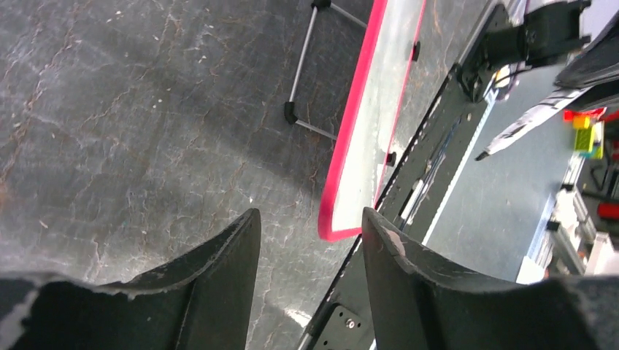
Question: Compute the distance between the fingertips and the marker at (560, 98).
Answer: 147 millimetres

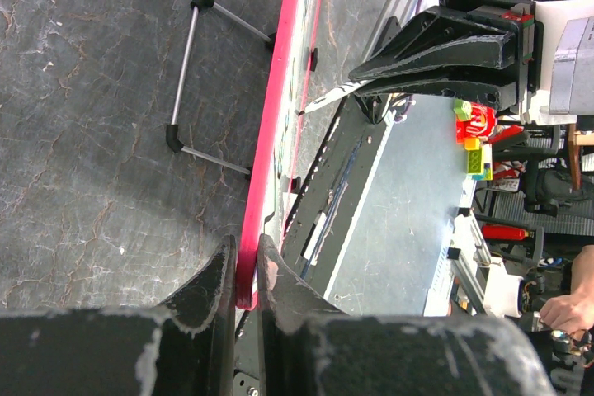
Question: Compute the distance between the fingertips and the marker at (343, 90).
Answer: 226 millimetres

